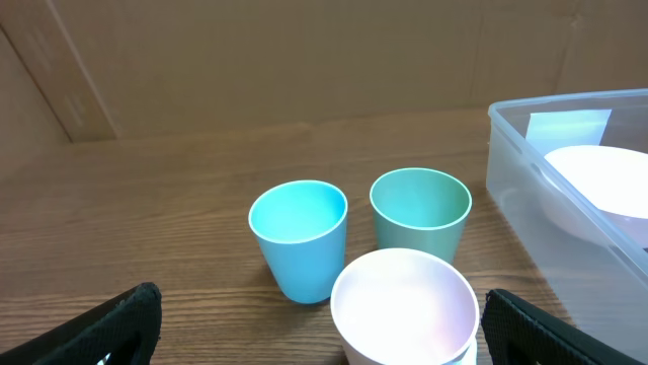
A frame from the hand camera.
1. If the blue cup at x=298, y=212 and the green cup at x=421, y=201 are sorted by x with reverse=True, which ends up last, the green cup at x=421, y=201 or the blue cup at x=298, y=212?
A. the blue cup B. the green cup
A
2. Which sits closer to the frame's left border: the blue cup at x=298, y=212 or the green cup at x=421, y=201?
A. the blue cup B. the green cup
A
